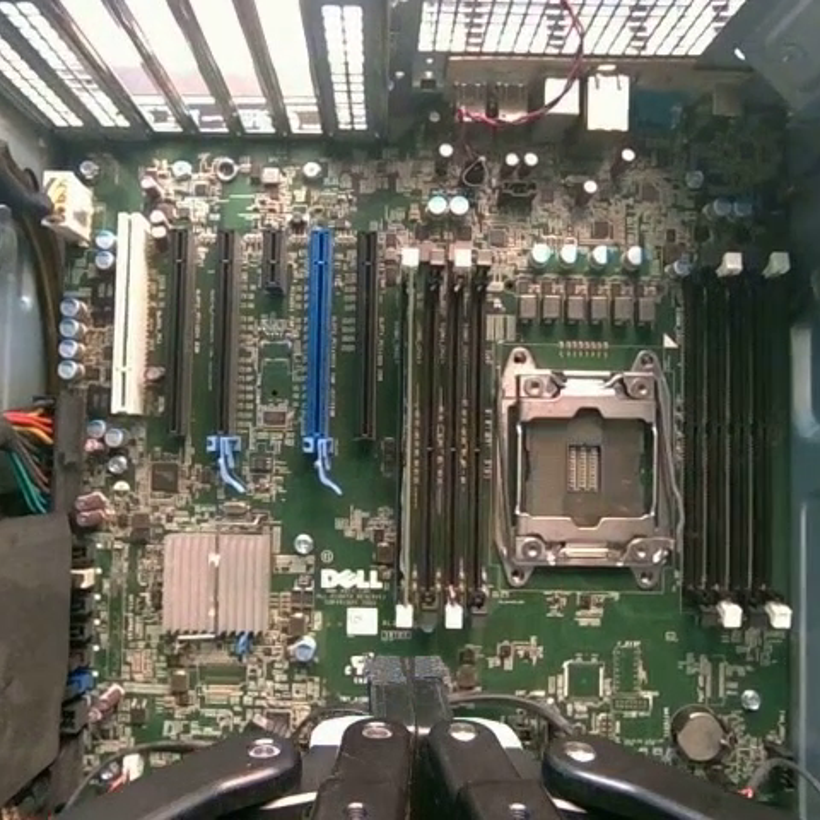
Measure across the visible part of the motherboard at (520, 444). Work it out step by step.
True span ≈ 30.6 cm
Opposite edges: (87, 452), (785, 440)
Span in the image = √((785 − 87)² + (452 − 440)²) = 698 px
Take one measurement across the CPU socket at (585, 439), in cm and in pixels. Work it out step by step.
True span ≈ 8.4 cm
Opposite edges: (582, 566), (587, 371)
Span in the image = √((587 − 582)² + (566 − 371)²) = 195 px
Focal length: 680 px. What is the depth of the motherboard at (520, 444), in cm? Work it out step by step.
Distance from the camera = focal length × true span ÷ span in the image = 680 × 30.6 ÷ 698 = 29.8 cm
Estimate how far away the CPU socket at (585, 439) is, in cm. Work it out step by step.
Distance from the camera = focal length × true span ÷ span in the image = 680 × 8.4 ÷ 195 = 29.3 cm
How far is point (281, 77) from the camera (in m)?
0.251
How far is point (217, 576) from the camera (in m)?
0.288
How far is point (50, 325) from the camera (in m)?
0.295
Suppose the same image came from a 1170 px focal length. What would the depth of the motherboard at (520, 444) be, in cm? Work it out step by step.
Distance from the camera = focal length × true span ÷ span in the image = 1170 × 30.6 ÷ 698 = 51.3 cm
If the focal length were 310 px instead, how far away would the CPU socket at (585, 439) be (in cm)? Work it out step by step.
Distance from the camera = focal length × true span ÷ span in the image = 310 × 8.4 ÷ 195 = 13.4 cm
